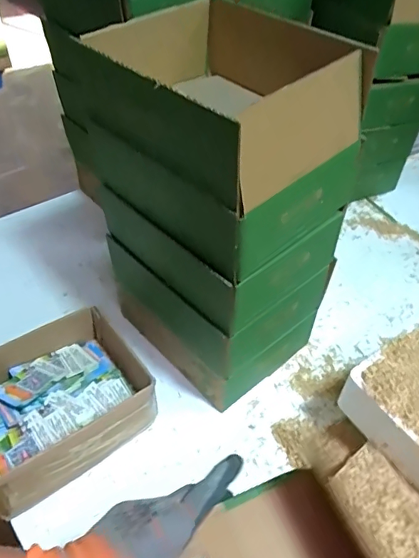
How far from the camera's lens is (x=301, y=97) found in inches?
16.41

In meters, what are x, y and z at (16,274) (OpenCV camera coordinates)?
(-0.377, -0.009, 0.931)

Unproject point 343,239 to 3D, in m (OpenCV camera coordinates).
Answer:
(0.272, -0.079, 0.955)

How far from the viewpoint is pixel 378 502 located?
529 millimetres

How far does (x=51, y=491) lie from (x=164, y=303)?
0.925 feet

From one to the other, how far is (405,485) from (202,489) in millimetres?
282

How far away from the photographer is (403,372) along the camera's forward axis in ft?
1.853

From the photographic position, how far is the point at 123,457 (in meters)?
0.637

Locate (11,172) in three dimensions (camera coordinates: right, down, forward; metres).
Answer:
(-0.946, -0.510, 2.268)

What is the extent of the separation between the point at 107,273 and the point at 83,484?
38.5 centimetres

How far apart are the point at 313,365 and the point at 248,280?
30.4cm

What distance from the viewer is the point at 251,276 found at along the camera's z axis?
502mm

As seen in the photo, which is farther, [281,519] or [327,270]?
[327,270]

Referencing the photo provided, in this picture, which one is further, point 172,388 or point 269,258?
point 172,388

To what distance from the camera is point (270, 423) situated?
67.4cm

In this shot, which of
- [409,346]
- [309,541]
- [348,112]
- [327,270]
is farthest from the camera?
[327,270]

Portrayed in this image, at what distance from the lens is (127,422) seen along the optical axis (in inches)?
23.96

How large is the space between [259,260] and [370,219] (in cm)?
60.2

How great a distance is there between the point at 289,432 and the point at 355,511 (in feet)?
0.503

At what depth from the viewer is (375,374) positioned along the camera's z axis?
1.849 ft

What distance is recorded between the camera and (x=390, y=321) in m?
0.814

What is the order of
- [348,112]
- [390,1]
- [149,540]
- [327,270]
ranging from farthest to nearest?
[390,1] > [327,270] > [348,112] > [149,540]

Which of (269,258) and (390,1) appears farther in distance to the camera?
(390,1)
